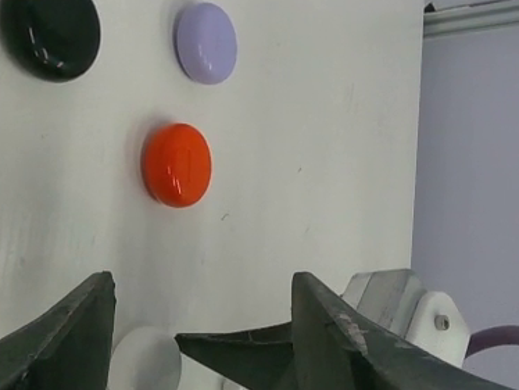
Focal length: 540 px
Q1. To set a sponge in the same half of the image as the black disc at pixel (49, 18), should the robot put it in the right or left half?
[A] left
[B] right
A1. A

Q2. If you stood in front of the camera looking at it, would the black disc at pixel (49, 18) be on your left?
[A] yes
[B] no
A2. B

